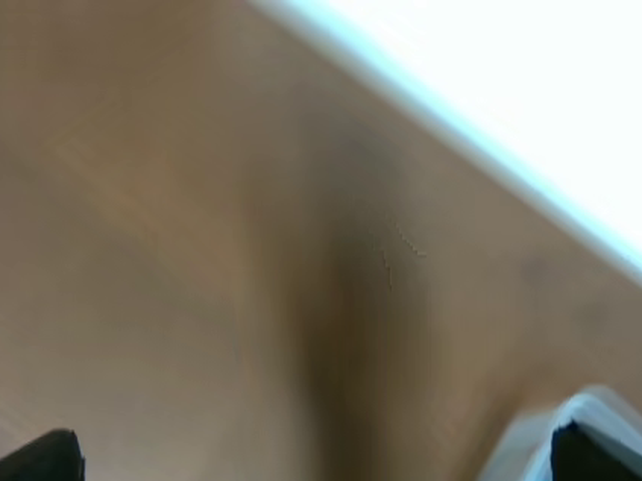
- What's the straight-line gap from fingertip to the container at pixel (535, 457)?
A: 0.343m B: 0.524m
- A
